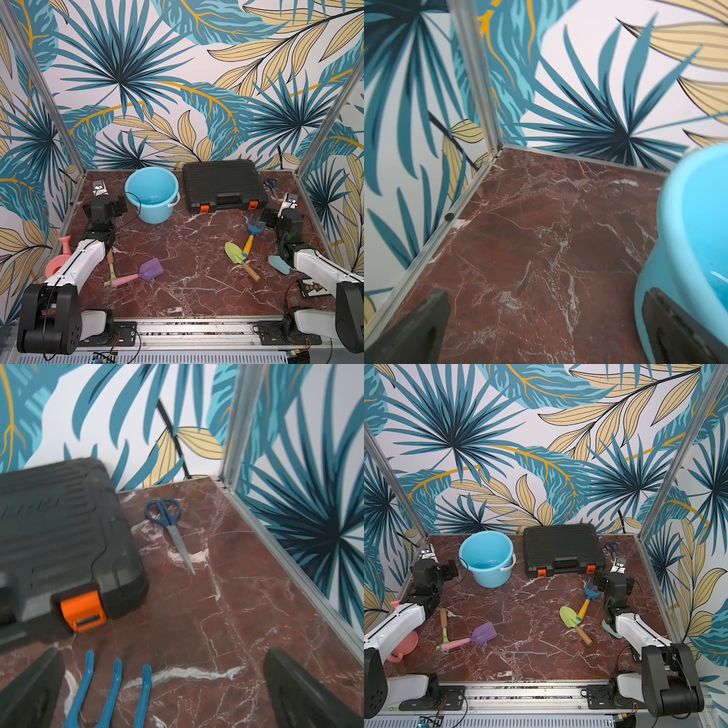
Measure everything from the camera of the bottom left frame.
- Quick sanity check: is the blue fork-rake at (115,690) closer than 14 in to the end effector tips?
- yes
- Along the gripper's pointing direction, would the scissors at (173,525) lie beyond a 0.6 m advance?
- no
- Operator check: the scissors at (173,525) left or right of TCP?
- Pretty sure it's right.
